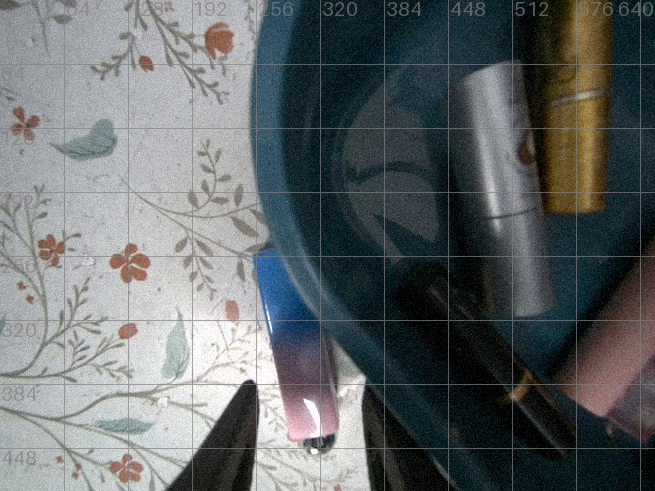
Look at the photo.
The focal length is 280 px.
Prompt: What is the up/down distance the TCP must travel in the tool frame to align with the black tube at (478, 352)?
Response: About 1.3cm up.

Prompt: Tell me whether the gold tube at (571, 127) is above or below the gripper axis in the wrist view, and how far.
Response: Nudge it 7.9cm up.

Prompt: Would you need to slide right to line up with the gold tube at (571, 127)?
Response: yes

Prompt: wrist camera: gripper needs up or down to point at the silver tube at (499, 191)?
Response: Up, toward the silver tube at (499, 191).

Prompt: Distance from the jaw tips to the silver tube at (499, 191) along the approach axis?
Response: 2.2cm.

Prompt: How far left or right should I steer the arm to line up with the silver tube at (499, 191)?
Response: Roughly 5.7cm right.

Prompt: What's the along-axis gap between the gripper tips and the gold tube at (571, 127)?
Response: Estimated 3.3cm.

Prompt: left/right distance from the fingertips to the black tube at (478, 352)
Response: 5.6cm right or so.

